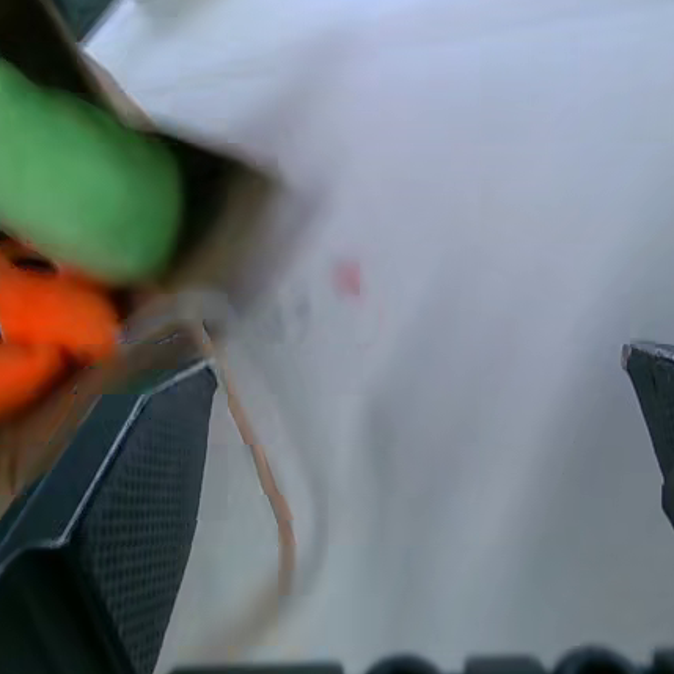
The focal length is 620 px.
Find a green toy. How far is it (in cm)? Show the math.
Pixel: (87, 189)
Opposite edges: (25, 242), (93, 105)
Size in pixels = sqrt((93 - 25)**2 + (242 - 105)**2) = 153 px
Physical size ~ 5.0 cm
Depth = focal length * physical size / size in pixels = 620 * 5.0 / 153 = 20.3 cm
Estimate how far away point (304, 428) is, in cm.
18.8
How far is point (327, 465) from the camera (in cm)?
17.6
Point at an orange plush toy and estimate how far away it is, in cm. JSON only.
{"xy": [13, 319], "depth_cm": 21.2}
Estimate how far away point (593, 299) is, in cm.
15.8
